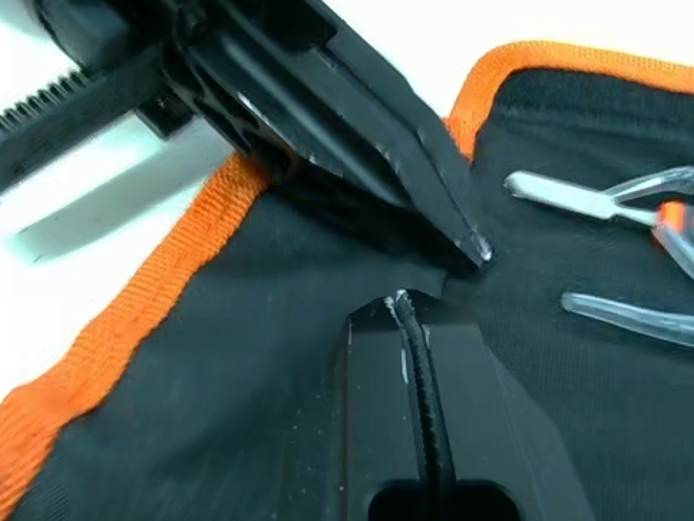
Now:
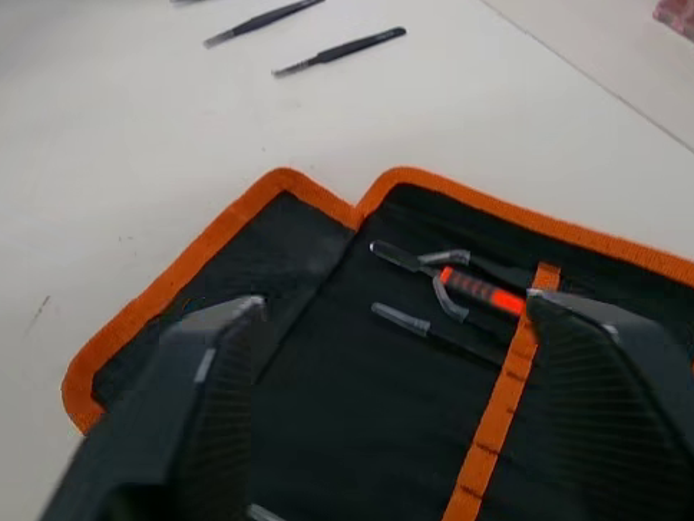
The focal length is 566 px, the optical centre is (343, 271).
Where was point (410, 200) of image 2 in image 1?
[544, 93]
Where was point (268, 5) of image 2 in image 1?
out of view
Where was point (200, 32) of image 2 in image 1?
out of view
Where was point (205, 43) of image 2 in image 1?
out of view
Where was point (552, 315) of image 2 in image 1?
on the gripper
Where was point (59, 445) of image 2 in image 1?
out of view
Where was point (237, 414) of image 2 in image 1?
on the gripper
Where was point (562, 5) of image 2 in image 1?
out of view
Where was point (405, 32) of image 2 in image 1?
out of view
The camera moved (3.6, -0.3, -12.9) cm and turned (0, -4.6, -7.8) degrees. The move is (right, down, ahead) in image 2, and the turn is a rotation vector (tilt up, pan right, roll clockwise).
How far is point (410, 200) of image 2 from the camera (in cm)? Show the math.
In image 1: (544, 93)
Lens distortion: small
Corrected for the turn = (544, 93) rotated by (0, 4.6, 7.8) degrees = (620, 120)
Shift in x = 620 − 410 = 210 px
Pixels from centre = 620 − 343 = 277 px
Depth = (focal length × move right − pixels from centre × move ahead) / shift = (566 × 3.6 − 277 × (-12.9)) / 210 = (2037.6 − (-3573.3)) / 210 = 5610.9 / 210 = 26.7 cm
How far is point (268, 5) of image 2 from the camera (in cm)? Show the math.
In image 1: out of view, so can't triangulate
Depth ≈ 39.1 cm
